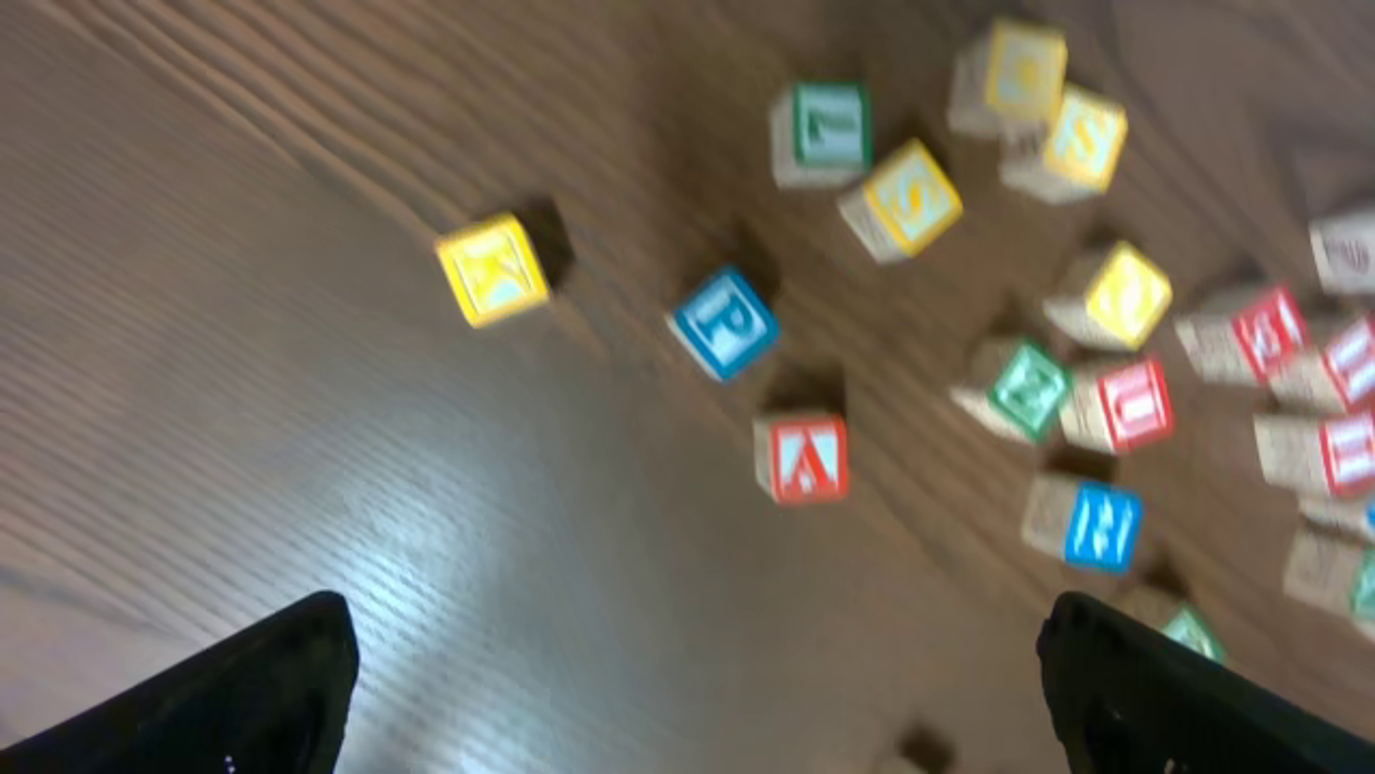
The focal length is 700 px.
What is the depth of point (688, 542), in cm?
29.4
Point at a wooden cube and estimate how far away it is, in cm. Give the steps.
Location: (899, 211)
Edges: (861, 239), (941, 174)
Size in the image = √((941 - 861)² + (239 - 174)²) = 103 px
Real size ≈ 3.8 cm
Distance = focal length × real size / size in the image = 700 × 3.8 / 103 = 25.8 cm
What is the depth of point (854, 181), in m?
0.289
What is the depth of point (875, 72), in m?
0.287
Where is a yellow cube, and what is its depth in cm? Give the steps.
Location: (488, 261)
Edges: (475, 227), (510, 314)
Size in the image = √((510 - 475)² + (314 - 227)²) = 94 px
Real size ≈ 3.3 cm
Distance = focal length × real size / size in the image = 700 × 3.3 / 94 = 24.6 cm
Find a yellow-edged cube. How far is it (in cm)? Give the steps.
Location: (1062, 158)
Edges: (1030, 131), (1115, 166)
Size in the image = √((1115 - 1030)² + (166 - 131)²) = 92 px
Real size ≈ 3.6 cm
Distance = focal length × real size / size in the image = 700 × 3.6 / 92 = 27.4 cm
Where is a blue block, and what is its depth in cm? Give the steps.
Location: (1101, 540)
Edges: (1093, 568), (1115, 489)
Size in the image = √((1115 - 1093)² + (568 - 489)²) = 82 px
Real size ≈ 3.4 cm
Distance = focal length × real size / size in the image = 700 × 3.4 / 82 = 29.0 cm
